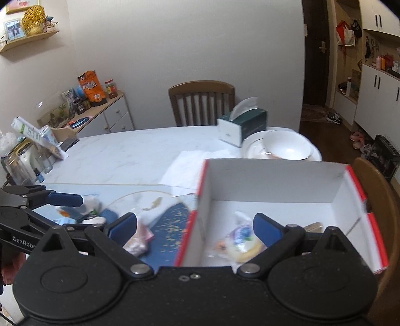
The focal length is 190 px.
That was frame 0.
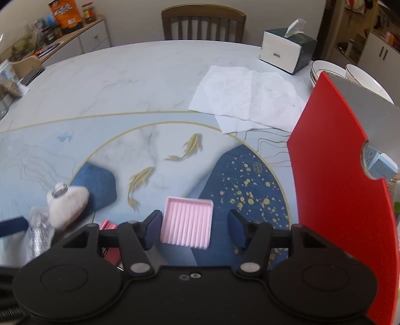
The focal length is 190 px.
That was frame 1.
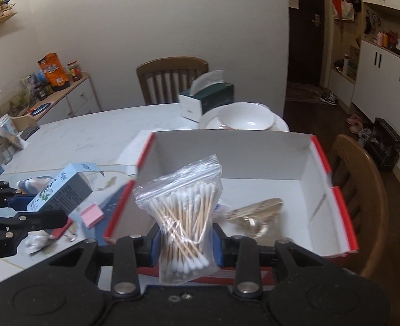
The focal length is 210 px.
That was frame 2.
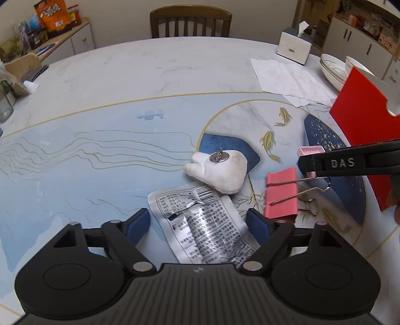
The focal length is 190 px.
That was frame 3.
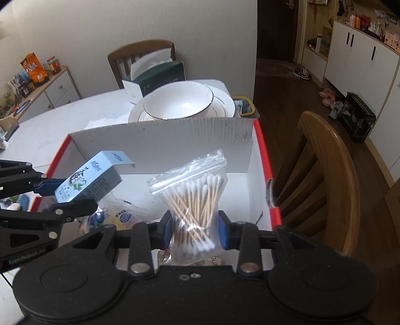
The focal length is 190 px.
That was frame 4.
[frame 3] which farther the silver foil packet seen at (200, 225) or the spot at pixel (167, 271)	The silver foil packet seen at (200, 225)
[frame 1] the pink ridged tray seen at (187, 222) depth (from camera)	15.8cm
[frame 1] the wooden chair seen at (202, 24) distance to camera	79.8cm
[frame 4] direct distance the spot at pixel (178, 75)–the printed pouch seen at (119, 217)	39.0cm
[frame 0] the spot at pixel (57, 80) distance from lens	88.1cm
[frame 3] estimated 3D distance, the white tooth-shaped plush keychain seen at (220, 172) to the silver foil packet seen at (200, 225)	4.7cm
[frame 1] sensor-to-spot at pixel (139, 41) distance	89.5cm
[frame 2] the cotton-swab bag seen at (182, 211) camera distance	14.1cm
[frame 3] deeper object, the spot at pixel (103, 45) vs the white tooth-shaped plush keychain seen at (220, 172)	The spot at pixel (103, 45)
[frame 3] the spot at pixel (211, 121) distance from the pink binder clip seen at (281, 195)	12.8cm
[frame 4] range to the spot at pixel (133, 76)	38.9cm
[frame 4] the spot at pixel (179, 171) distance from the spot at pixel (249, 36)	113.2cm
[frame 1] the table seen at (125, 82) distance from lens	28.9cm
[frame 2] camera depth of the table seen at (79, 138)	58.4cm
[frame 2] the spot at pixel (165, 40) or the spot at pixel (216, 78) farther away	The spot at pixel (165, 40)
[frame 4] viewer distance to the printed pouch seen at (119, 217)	21.9cm
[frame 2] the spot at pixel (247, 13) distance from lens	93.7cm
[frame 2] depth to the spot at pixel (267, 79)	120.4cm
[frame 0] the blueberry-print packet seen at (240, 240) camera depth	26.1cm
